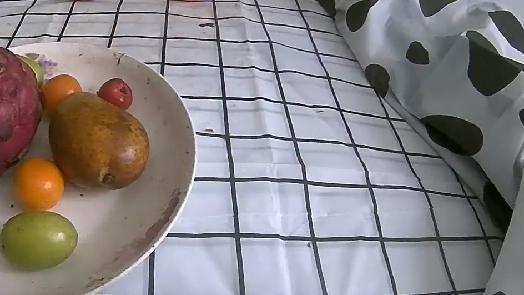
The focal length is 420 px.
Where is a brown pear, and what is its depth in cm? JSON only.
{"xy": [99, 142], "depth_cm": 20.8}
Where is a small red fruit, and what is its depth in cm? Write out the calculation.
Location: (115, 93)
Endpoints: (102, 83), (132, 100)
Size in pixels = √((132 − 102)² + (100 − 83)²) = 34 px
Real size ≈ 2.2 cm
Depth = focal length × real size / size in pixels = 420 × 2.2 / 34 = 27.2 cm
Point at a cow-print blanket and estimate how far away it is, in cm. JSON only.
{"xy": [512, 39], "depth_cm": 29.6}
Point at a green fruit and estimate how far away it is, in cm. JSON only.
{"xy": [38, 240], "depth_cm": 18.7}
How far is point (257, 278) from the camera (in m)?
0.219
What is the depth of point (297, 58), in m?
0.346
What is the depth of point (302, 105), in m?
0.307
